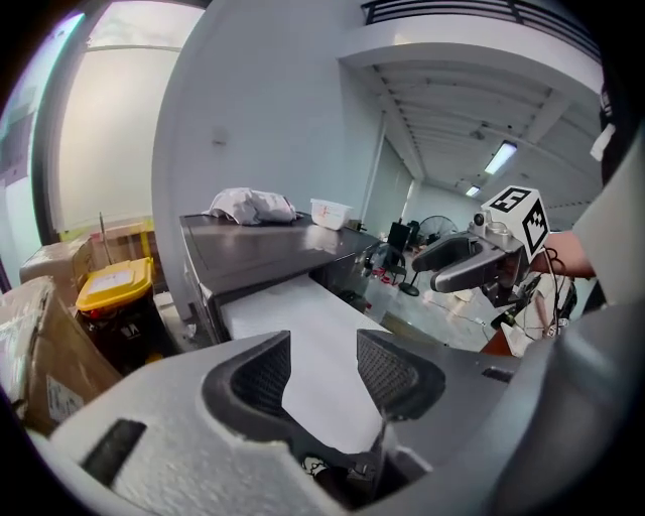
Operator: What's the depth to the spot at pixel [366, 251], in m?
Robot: I'd estimate 0.456 m.
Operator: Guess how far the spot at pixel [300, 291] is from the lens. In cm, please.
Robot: I'd estimate 26.6 cm.
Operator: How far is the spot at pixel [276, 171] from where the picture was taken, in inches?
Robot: I'd estimate 39.8 in.
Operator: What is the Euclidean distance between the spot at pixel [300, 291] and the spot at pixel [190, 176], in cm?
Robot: About 92.2 cm apart.
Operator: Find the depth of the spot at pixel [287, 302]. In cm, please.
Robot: Around 23.3 cm.
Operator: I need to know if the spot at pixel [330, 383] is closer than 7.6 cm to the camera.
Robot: no
